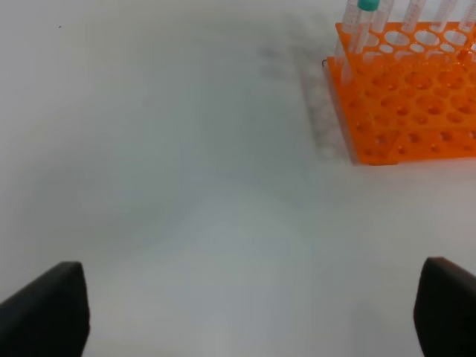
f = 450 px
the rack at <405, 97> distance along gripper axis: 28.0 cm.
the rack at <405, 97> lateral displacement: Right by 13.6 cm.
